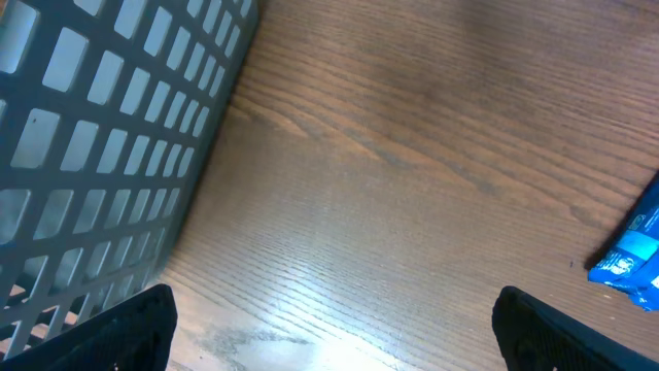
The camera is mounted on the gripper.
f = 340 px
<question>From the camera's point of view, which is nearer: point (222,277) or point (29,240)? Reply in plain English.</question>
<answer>Going with point (29,240).</answer>
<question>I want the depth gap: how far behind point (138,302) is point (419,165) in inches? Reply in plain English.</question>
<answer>It's 8.9 in farther away.</answer>
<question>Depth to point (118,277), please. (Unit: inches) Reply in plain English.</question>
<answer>It's 9.8 in away.</answer>
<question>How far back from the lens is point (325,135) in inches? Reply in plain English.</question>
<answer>Depth: 12.7 in.</answer>
